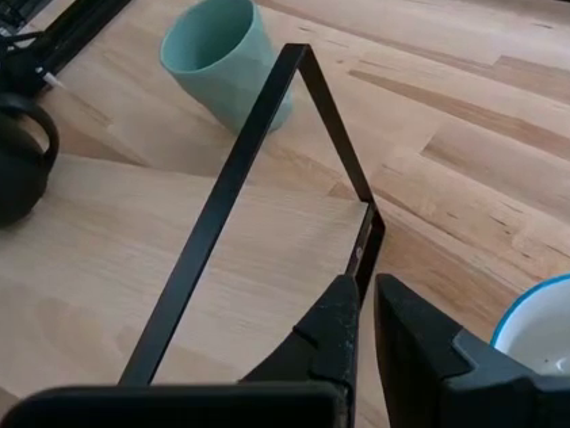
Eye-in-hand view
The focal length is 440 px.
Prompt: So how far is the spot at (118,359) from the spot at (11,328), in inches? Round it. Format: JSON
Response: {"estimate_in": 5}

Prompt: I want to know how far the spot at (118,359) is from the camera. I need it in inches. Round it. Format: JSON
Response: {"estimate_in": 12}

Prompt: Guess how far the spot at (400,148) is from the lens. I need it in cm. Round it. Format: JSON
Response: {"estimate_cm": 35}

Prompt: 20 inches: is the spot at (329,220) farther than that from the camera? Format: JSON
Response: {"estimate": false}

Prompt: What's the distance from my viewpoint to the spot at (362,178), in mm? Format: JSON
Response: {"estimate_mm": 266}

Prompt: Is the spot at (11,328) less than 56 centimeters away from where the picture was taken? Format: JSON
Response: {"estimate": true}

